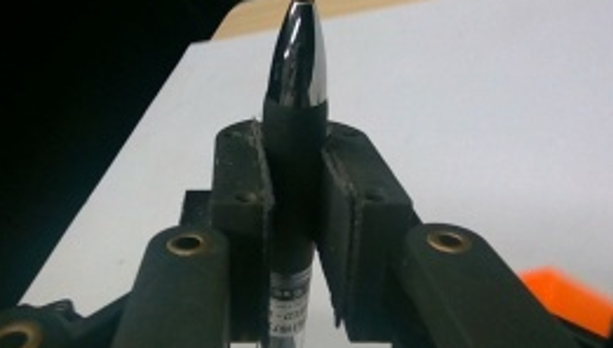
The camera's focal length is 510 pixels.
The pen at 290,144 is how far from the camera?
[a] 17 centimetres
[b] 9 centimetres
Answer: b
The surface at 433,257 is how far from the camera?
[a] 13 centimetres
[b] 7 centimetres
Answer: b
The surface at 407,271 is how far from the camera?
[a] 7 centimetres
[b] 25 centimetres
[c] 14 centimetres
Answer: a
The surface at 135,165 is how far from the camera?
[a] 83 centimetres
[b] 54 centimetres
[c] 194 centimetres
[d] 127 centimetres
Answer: b
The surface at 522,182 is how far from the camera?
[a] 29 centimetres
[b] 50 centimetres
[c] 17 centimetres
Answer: a
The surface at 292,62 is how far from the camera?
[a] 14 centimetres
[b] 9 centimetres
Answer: b
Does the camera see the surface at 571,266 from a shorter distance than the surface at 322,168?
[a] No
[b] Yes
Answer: a
